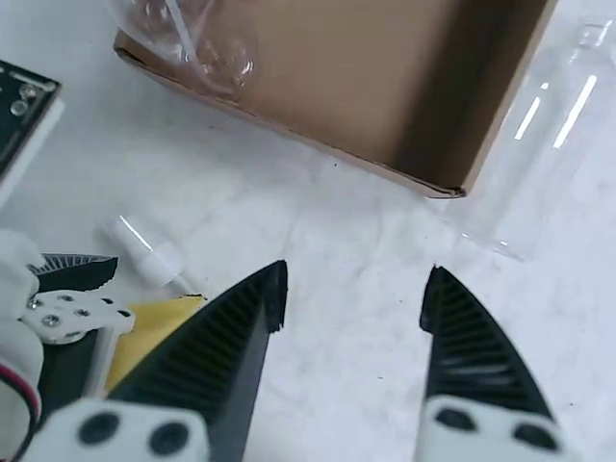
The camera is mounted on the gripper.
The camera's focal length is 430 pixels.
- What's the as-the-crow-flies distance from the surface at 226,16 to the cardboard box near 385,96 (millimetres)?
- 96 millimetres.
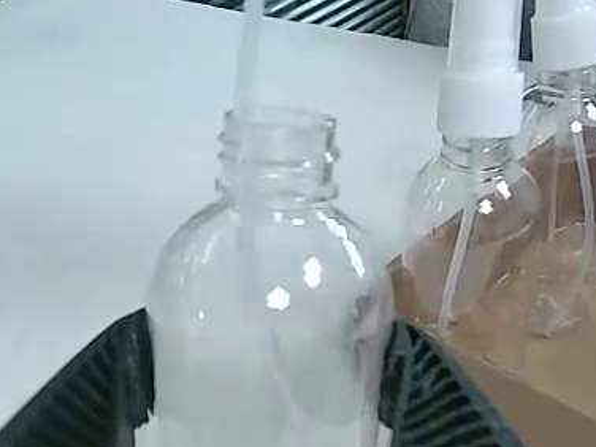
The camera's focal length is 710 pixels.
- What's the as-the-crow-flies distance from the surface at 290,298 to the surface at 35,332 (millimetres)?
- 233 millimetres.
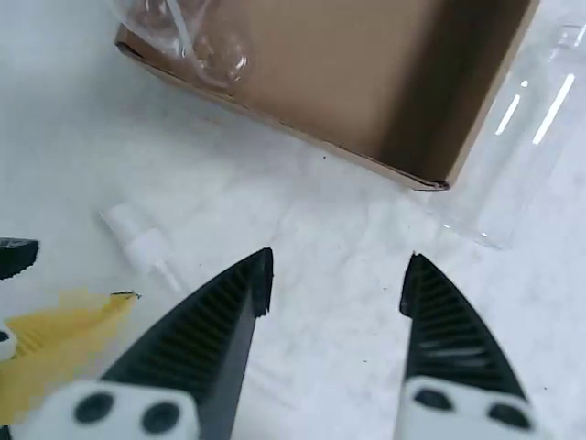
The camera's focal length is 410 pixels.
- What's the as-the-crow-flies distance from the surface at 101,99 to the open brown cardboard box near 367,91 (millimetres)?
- 152 millimetres.
